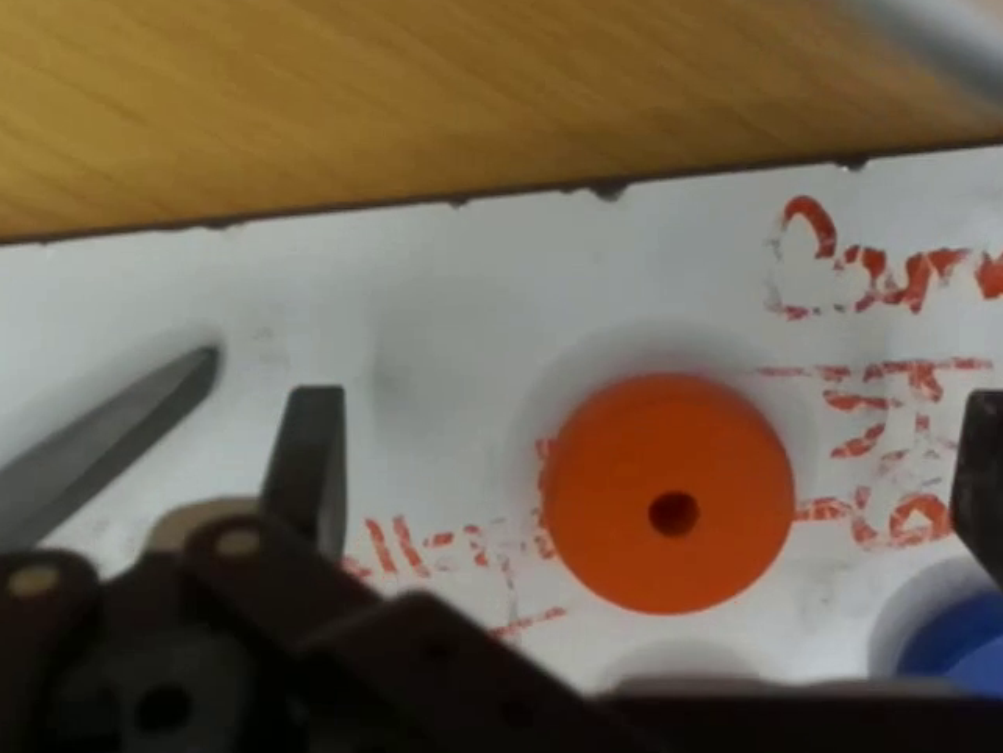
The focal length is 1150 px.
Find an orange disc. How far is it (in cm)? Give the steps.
Pixel: (666, 485)
Edges: (542, 493), (792, 493)
Size in pixels = 792 − 542 = 250 px
Actual size ≈ 3.7 cm
Distance = focal length × actual size / size in pixels = 1150 × 3.7 / 250 = 17.0 cm
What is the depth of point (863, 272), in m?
0.169
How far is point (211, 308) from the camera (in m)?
0.171
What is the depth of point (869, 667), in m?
0.189
